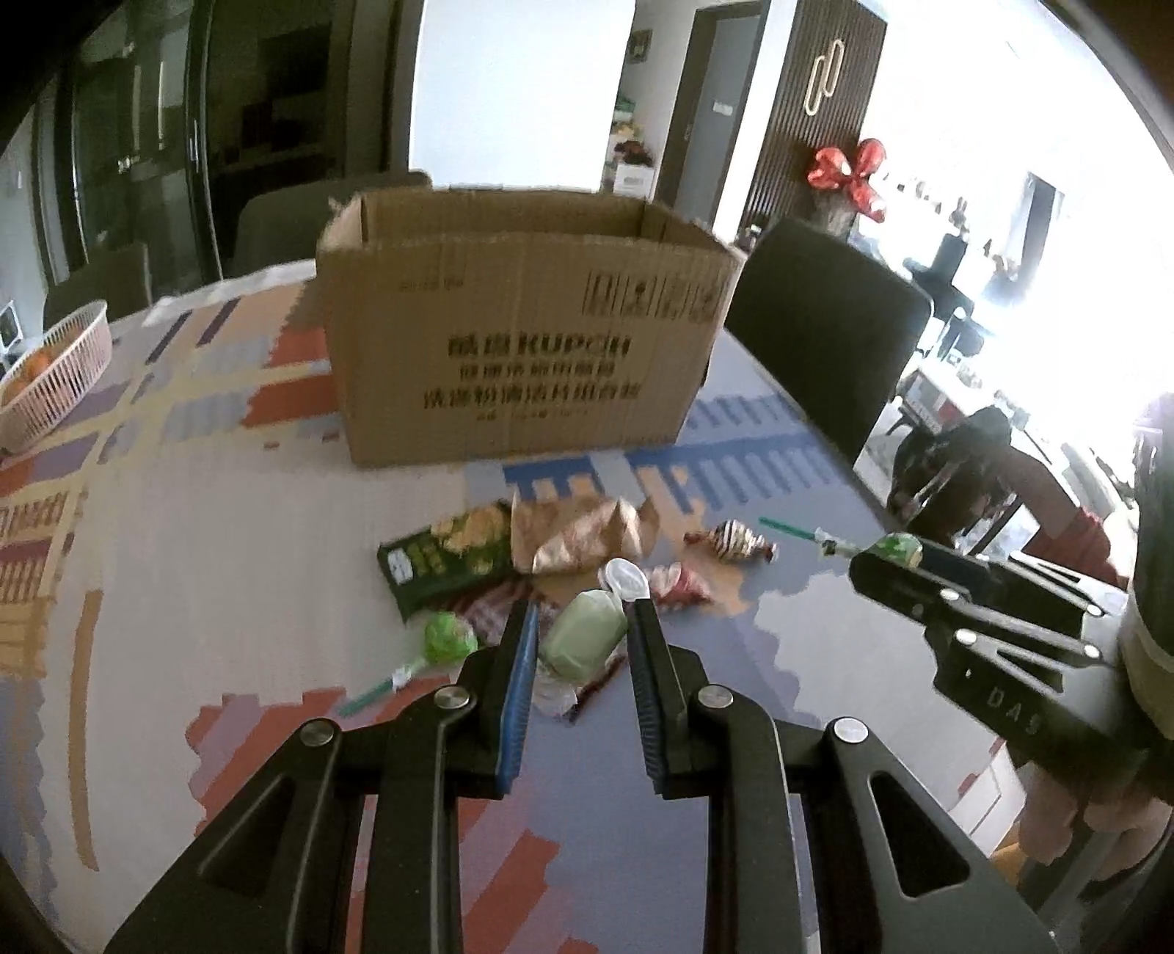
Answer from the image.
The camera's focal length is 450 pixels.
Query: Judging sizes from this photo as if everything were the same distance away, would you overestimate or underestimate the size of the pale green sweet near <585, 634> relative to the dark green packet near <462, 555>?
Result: overestimate
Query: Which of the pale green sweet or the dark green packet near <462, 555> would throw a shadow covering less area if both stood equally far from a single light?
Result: the pale green sweet
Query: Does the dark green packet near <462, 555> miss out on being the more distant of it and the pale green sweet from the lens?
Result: no
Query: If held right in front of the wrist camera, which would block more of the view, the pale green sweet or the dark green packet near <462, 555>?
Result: the dark green packet
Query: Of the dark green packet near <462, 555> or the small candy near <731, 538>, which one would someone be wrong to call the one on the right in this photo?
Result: the dark green packet
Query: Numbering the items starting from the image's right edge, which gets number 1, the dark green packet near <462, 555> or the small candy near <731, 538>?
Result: the small candy
